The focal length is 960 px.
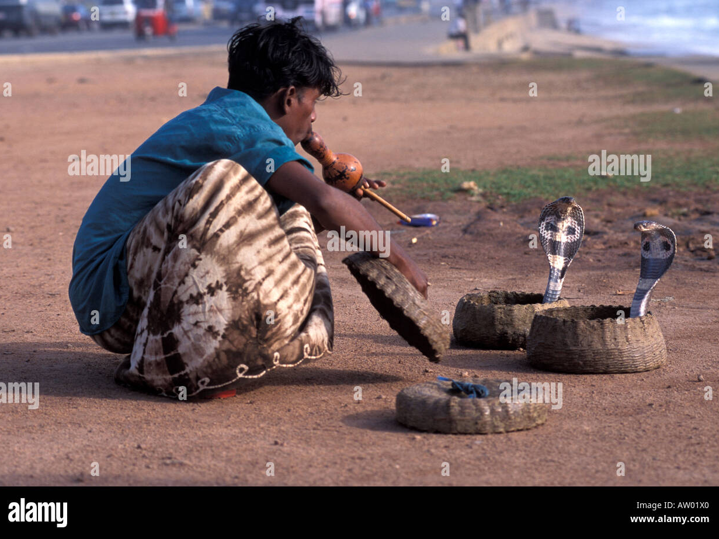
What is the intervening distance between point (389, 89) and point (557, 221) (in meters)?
14.3

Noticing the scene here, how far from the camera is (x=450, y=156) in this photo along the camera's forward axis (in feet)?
36.1

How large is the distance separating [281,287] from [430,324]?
22.6 inches

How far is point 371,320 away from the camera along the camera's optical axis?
16.4 ft

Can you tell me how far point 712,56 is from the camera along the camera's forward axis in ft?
95.3

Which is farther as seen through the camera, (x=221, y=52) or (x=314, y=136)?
(x=221, y=52)

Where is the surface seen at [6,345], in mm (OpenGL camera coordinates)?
(-1668, -361, -4530)

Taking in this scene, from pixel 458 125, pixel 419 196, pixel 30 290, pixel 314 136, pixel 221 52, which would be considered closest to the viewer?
pixel 314 136

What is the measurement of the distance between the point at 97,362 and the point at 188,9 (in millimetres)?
47919

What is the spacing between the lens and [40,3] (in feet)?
113

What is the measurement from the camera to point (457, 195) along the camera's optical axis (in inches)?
324

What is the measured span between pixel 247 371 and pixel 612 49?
38644 millimetres

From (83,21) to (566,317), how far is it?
3949 centimetres

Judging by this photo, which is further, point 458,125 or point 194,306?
point 458,125

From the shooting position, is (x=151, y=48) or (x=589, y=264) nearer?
(x=589, y=264)

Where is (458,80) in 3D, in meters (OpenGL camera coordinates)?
(2.06, 3.92, -19.97)

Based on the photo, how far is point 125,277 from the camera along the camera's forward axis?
3638 millimetres

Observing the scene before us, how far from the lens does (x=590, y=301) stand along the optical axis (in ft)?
16.9

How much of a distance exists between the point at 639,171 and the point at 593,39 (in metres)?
46.1

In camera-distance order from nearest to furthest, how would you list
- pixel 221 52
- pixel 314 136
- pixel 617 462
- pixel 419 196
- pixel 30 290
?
pixel 617 462 → pixel 314 136 → pixel 30 290 → pixel 419 196 → pixel 221 52

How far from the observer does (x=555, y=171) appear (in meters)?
9.45

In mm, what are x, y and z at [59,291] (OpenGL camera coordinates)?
(-1766, -127, -5647)

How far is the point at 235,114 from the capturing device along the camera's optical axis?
3.59 m
